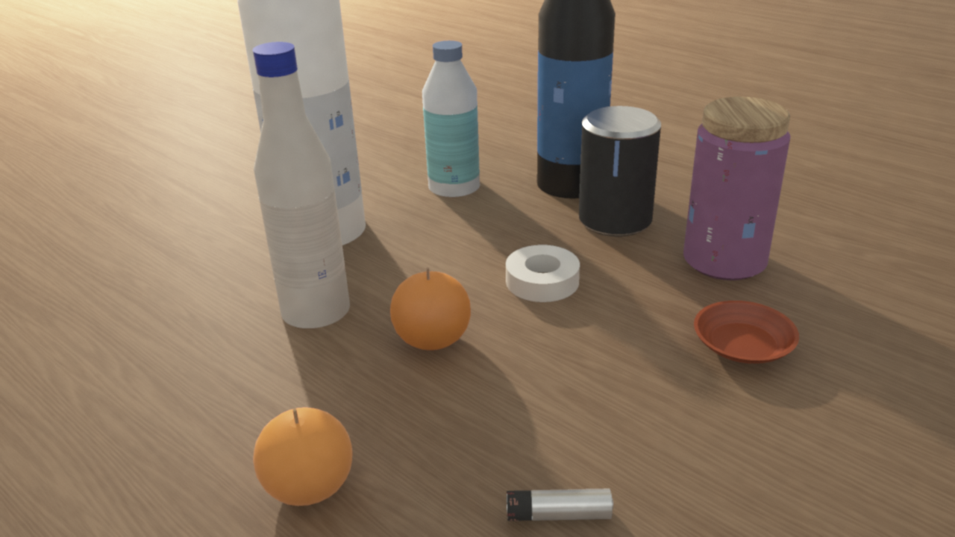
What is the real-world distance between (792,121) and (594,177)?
0.399 metres

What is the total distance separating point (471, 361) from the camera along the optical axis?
66.3 cm

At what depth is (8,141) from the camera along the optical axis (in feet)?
3.537

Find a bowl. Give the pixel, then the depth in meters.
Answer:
(746,331), 0.679 meters

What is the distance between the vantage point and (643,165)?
78.3 centimetres

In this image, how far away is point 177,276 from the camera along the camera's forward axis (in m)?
0.785

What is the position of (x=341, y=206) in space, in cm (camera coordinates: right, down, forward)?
(-13.1, -5.9, 80.5)

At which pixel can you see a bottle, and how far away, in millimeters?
(297,198), 643 millimeters

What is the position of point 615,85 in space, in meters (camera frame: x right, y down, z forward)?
(0.195, -0.260, 1.186)

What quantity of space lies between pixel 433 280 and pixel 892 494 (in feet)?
1.149

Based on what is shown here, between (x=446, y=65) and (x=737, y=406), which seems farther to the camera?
(x=446, y=65)

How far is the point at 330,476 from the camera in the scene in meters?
0.517

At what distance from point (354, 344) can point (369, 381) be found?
1.99 inches

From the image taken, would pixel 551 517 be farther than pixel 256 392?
No

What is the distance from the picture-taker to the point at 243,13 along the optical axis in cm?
71.4

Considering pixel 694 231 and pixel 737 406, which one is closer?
pixel 737 406

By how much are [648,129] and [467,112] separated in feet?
0.638

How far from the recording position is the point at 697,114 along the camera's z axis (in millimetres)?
1085

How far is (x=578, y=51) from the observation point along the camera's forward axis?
2.659ft
